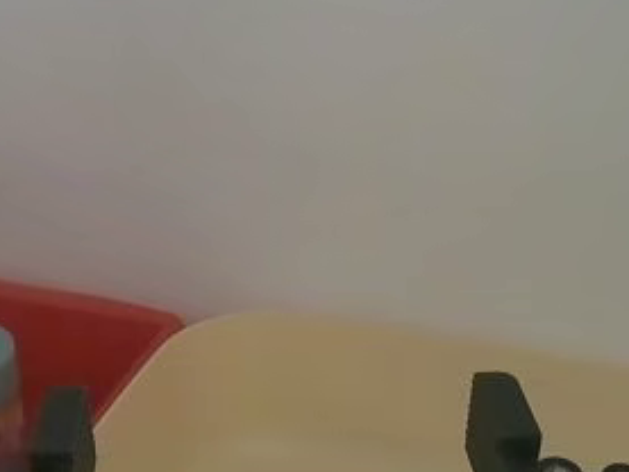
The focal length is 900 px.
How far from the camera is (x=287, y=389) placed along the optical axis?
434 millimetres

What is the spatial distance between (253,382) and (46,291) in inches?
4.75

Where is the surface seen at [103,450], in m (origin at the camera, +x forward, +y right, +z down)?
(0.351, -0.085, 0.086)

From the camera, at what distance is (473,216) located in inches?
16.40

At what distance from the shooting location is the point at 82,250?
0.472 m

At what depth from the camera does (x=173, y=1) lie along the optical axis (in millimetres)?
407

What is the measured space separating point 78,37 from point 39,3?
0.025 m

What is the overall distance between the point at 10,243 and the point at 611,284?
1.016ft

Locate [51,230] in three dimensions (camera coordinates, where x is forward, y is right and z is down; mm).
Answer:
(472, -142, -3)

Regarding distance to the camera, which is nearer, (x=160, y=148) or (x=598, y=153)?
(x=598, y=153)

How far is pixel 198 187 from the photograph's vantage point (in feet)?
1.463

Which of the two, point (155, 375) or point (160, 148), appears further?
point (160, 148)

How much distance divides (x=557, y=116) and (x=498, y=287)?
87mm

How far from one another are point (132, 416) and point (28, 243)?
0.486 feet

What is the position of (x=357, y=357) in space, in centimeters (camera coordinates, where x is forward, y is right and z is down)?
(42.3, 2.0, 5.7)

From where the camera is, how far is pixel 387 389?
426mm

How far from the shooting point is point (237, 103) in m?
0.422

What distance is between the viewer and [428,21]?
1.254ft

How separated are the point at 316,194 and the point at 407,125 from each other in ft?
0.188

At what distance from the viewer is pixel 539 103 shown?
385 mm
